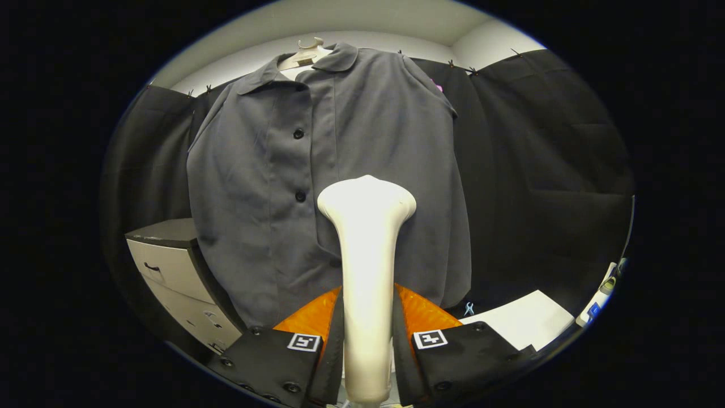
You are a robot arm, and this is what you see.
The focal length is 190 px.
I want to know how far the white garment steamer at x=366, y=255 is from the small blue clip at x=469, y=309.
~121.9 cm
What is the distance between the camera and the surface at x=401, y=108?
~22.4 cm
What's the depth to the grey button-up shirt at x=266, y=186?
~23.2 cm
